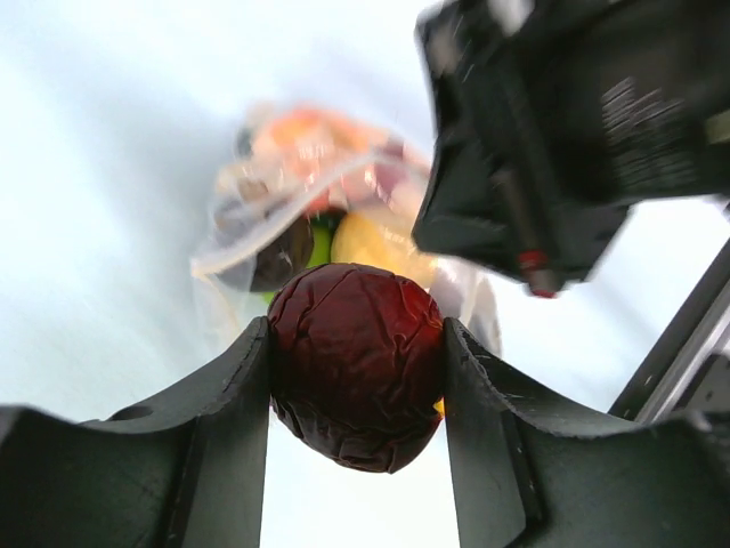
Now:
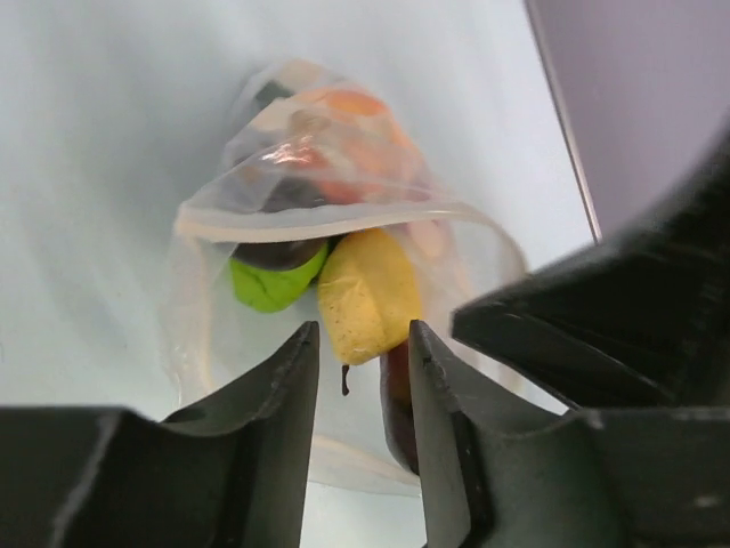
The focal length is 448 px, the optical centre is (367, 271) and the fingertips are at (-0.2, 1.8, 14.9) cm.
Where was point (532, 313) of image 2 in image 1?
[441, 213]
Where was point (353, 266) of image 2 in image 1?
[355, 243]
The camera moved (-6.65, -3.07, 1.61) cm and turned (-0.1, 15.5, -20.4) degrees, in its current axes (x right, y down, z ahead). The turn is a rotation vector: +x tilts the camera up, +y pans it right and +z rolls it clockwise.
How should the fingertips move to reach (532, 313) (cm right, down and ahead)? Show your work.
In image 1: (441, 213)
Lens distortion: small
With the camera's turn undone = (441, 213) rotated by (0.1, -15.5, 20.4) degrees = (337, 221)
Disparity in x = 337 - 532 = -195 px
Pixels from centre = 337 - 367 = -30 px
Depth = (focal length * move right - pixels from centre * move ahead) / disparity = (448 * (-6.65) - (-30) * 1.61) / (-195) = (-2979.2 - (-48.3)) / (-195) = -2930.9 / (-195) = 15.0 cm
Right of the camera = (x - centre x) * depth / focal length = (532 - 367) * 15.0 / 448 = 5.5 cm
Down from the camera = (y - centre y) * depth / focal length = (313 - 271) * 15.0 / 448 = 1.4 cm
From the fingertips = (right, down, depth) - fingertips = (5.5, 1.4, 15.0) - (-0.2, 1.8, 14.9) = (5.7, -0.4, 0.1) cm
Is that point where the fingertips would close? no
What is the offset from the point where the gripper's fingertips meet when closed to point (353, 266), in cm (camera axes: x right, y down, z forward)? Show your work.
In image 1: (355, 243)
Lens distortion: small
With the camera's turn undone = (355, 243) rotated by (0.1, -15.5, 20.4) degrees = (244, 216)
Disparity in x = 244 - 353 = -109 px
Pixels from centre = 244 - 367 = -123 px
Depth = (focal length * move right - pixels from centre * move ahead) / disparity = (448 * (-6.65) - (-123) * 1.61) / (-109) = (-2979.2 - (-198.03)) / (-109) = -2781.17 / (-109) = 25.5 cm
Right of the camera = (x - centre x) * depth / focal length = (353 - 367) * 25.5 / 448 = -0.8 cm
Down from the camera = (y - centre y) * depth / focal length = (266 - 271) * 25.5 / 448 = -0.3 cm
From the fingertips = (right, down, depth) - fingertips = (-0.8, -0.3, 25.5) - (-0.2, 1.8, 14.9) = (-0.6, -2.1, 10.6) cm
Is that point where the fingertips would close? no
